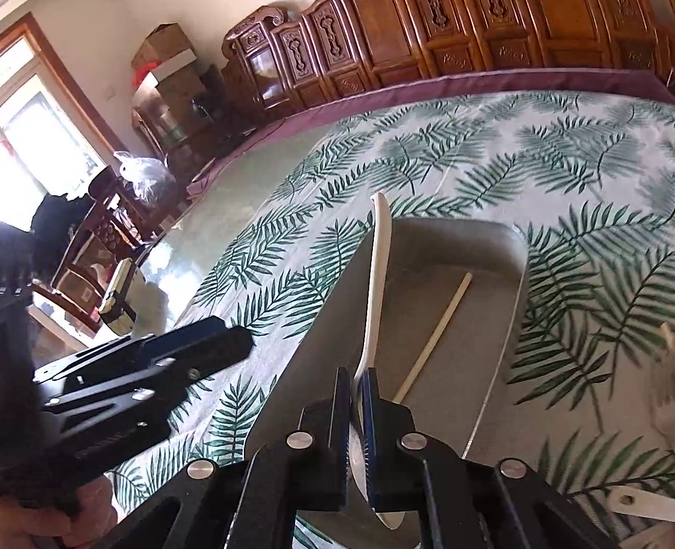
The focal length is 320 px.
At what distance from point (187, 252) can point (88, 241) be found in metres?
1.092

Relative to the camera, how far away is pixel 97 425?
7.2 centimetres

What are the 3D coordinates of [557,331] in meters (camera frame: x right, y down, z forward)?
(0.148, 0.036, 0.174)

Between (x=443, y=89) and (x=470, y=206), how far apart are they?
0.799 metres

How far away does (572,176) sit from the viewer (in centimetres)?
25.3

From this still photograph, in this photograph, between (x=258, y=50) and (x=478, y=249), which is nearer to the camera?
(x=478, y=249)

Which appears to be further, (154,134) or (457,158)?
(154,134)

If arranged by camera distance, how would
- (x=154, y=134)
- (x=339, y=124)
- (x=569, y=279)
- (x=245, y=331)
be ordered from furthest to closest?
1. (x=154, y=134)
2. (x=339, y=124)
3. (x=569, y=279)
4. (x=245, y=331)

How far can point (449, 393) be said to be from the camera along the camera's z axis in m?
0.186

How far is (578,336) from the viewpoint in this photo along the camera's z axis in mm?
164

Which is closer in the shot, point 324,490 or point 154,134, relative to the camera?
point 324,490

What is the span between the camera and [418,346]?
219 millimetres

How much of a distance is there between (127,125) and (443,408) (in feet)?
7.608

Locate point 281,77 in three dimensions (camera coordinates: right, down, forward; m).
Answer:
(-0.299, -1.028, 1.405)

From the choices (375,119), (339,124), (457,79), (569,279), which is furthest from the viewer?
(457,79)

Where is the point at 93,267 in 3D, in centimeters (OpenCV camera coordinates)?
(-117.4, -6.4, 119.2)

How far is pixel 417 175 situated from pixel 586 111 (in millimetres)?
295

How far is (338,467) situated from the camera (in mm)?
72

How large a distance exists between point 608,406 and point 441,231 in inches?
6.73

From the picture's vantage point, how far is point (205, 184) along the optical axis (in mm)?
1339

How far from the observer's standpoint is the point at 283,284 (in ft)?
1.140

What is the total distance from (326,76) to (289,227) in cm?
120.8

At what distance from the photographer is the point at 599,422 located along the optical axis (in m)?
0.123
